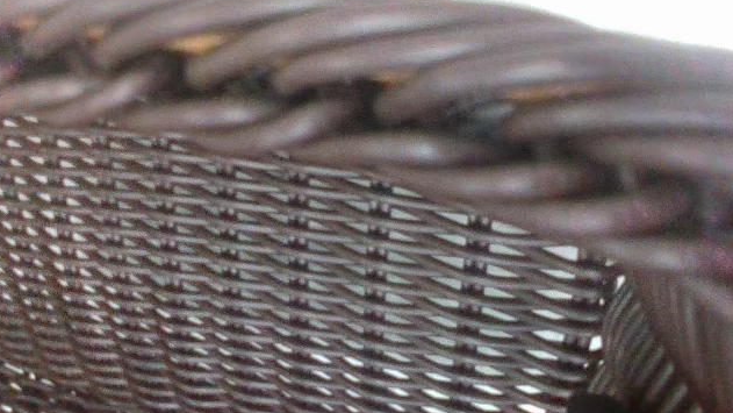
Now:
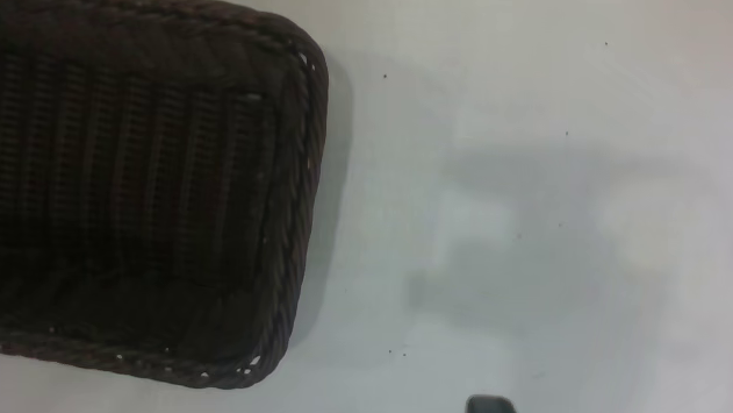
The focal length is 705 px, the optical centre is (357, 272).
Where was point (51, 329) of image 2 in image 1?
out of view
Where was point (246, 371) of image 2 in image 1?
out of view
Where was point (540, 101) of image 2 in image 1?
out of view
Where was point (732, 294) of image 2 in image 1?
out of view
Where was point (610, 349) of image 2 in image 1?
out of view
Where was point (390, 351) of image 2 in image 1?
out of view
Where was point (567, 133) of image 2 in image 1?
out of view
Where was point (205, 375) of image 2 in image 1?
out of view
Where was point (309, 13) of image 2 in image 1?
out of view
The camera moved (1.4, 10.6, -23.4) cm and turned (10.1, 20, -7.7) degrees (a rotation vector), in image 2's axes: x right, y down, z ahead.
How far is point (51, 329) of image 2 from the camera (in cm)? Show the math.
Same point in image 1: out of view, so can't triangulate
Depth by eye ≈ 38.5 cm
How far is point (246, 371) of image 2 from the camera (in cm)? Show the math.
Same point in image 1: out of view, so can't triangulate
Depth by eye ≈ 37.4 cm
